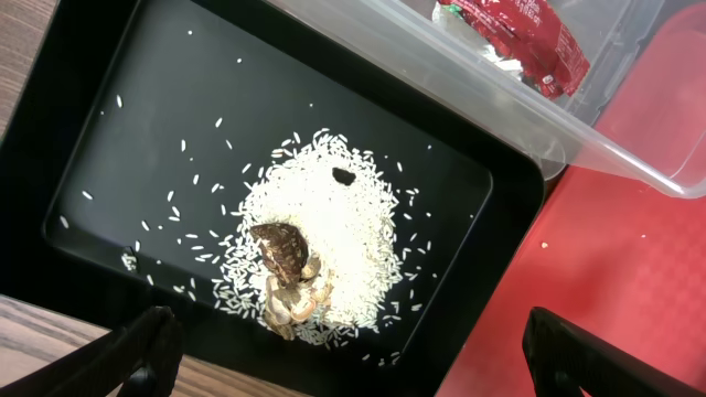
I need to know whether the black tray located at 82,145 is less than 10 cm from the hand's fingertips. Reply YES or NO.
NO

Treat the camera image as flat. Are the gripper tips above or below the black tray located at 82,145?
below

